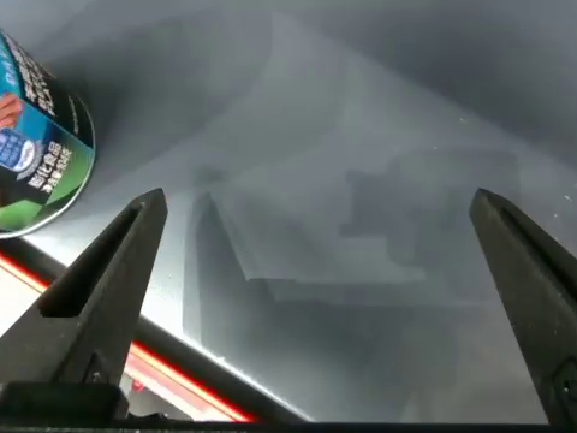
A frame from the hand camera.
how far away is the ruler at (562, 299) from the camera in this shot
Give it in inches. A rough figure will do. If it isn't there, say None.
None
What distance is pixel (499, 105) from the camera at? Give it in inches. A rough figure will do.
7
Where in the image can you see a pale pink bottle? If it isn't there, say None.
None
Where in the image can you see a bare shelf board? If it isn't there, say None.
(408, 132)
